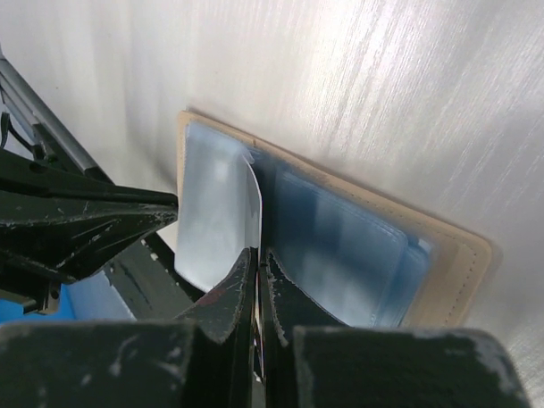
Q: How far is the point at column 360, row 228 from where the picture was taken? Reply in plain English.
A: The distance from the camera to the point at column 360, row 228 is 12.6 cm.
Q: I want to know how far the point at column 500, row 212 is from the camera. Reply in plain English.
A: Along the camera's viewing axis, the point at column 500, row 212 is 9.6 cm out.
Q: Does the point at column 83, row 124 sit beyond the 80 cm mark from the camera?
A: no
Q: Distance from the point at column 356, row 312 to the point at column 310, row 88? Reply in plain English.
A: The estimated distance from the point at column 356, row 312 to the point at column 310, row 88 is 8.7 cm.
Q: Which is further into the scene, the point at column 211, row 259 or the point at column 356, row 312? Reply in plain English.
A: Between the point at column 356, row 312 and the point at column 211, row 259, the one that lies farther from the camera is the point at column 211, row 259.
